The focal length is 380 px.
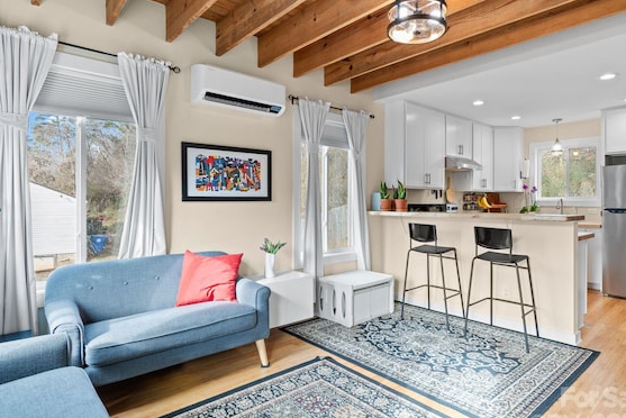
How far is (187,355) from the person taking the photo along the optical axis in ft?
7.91

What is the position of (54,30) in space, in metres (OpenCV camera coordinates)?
(-1.76, -1.21, 2.62)

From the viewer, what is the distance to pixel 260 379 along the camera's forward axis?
263 cm

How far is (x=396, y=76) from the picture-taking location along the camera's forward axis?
396 centimetres

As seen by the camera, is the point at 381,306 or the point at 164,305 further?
the point at 381,306

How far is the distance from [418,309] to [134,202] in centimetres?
310

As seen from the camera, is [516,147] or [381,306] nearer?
[381,306]

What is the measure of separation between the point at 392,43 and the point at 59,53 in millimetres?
2609

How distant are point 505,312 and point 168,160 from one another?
339 centimetres

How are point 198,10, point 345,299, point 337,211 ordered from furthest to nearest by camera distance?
point 337,211
point 345,299
point 198,10

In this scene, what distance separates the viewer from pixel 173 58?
124 inches

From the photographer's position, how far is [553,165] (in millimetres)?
6119

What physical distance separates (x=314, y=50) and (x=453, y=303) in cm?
297

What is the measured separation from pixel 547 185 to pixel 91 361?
6.63m

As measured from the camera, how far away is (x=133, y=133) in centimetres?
304

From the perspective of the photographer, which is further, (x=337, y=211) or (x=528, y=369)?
(x=337, y=211)

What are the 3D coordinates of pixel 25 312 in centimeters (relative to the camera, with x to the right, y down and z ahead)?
(-182, 66, 241)

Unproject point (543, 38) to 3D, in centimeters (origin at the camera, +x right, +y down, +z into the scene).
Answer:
(192, -141, 316)

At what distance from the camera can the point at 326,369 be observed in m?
2.77

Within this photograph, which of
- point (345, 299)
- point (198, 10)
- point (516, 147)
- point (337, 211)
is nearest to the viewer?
point (198, 10)

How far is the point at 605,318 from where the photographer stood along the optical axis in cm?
384

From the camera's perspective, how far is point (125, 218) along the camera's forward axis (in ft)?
9.50

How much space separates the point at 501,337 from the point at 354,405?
5.81 feet
